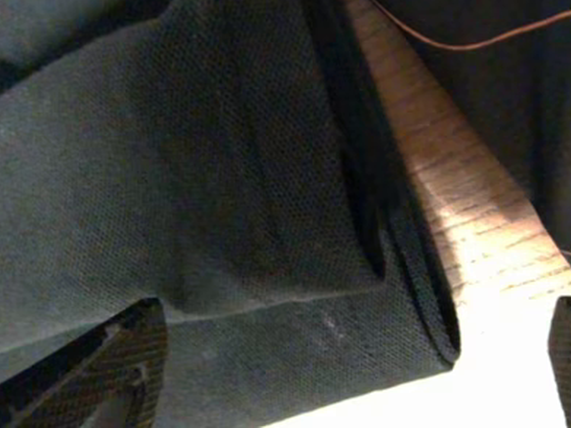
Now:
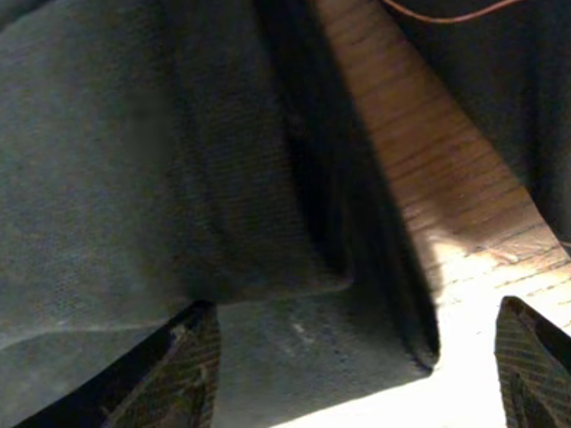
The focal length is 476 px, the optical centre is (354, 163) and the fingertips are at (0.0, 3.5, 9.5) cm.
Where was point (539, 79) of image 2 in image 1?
[543, 103]
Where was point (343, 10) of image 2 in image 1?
[367, 33]
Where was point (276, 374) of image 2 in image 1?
[307, 366]
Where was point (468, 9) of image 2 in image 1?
[479, 38]
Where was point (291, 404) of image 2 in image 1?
[319, 394]
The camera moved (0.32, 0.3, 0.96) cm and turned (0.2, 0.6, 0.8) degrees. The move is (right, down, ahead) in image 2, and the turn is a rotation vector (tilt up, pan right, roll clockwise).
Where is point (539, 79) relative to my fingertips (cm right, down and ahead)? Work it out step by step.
Same point in image 1: (543, 103)
Lens distortion: small
Corrected for the turn = (543, 103) rotated by (-0.2, -0.6, -0.8) degrees = (536, 102)
Disparity in y = 102 − 79 = 23 px
Pixels from centre = 102 − 163 = -61 px
Depth = (focal length × move down − pixels from centre × move ahead) ÷ disparity = (476 × 0.3 − (-61) × 0.96) ÷ 23 = (142.8 − (-58.56)) ÷ 23 = 201.36 ÷ 23 = 8.8 cm
Right of the camera = (x − centre x) × depth ÷ focal length = (539 − 354) × 8.8 ÷ 476 = 3.4 cm
Down from the camera = (y − centre y) × depth ÷ focal length = (79 − 163) × 8.8 ÷ 476 = -1.6 cm
Offset = (right, down, depth) − fingertips = (3.4, -1.6, 8.8) − (0.0, 3.5, 9.5) = (3.4, -5.1, -0.7) cm
Would closing now pinch that exact spot? no
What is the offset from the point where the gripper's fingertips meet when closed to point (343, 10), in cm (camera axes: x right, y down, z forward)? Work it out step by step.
Same point in image 1: (367, 33)
Lens distortion: small
Corrected for the turn = (367, 33) rotated by (-0.2, -0.6, -0.8) degrees = (360, 35)
Disparity in y = 35 − 10 = 25 px
Pixels from centre = 35 − 163 = -128 px
Depth = (focal length × move down − pixels from centre × move ahead) ÷ disparity = (476 × 0.3 − (-128) × 0.96) ÷ 25 = (142.8 − (-122.88)) ÷ 25 = 265.68 ÷ 25 = 10.6 cm
Right of the camera = (x − centre x) × depth ÷ focal length = (343 − 354) × 10.6 ÷ 476 = -0.2 cm
Down from the camera = (y − centre y) × depth ÷ focal length = (10 − 163) × 10.6 ÷ 476 = -3.4 cm
Offset = (right, down, depth) − fingertips = (-0.2, -3.4, 10.6) − (0.0, 3.5, 9.5) = (-0.2, -6.9, 1.1) cm
Would closing now pinch that exact spot? no
